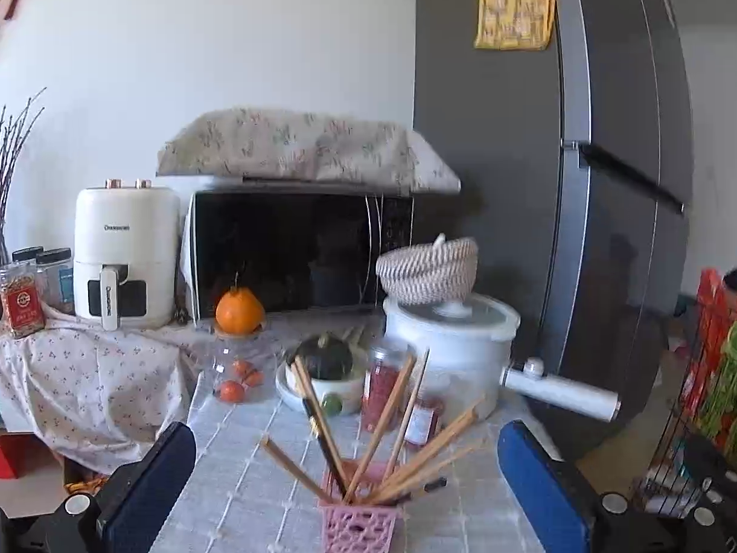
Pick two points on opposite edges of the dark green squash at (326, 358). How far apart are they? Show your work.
Real span ≈ 10.1 cm
Opposite edges: (299, 343), (350, 372)
Apparent span = sqrt((350 - 299)^2 + (372 - 343)^2) = 59 px
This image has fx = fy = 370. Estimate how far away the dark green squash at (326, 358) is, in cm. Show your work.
Depth = focal length * real span / apparent span = 370 * 10.1 / 59 = 63.3 cm
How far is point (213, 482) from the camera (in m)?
0.443
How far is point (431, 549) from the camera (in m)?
0.361
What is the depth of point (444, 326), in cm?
54.1
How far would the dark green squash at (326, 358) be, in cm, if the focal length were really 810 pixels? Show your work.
Depth = focal length * real span / apparent span = 810 * 10.1 / 59 = 138.7 cm
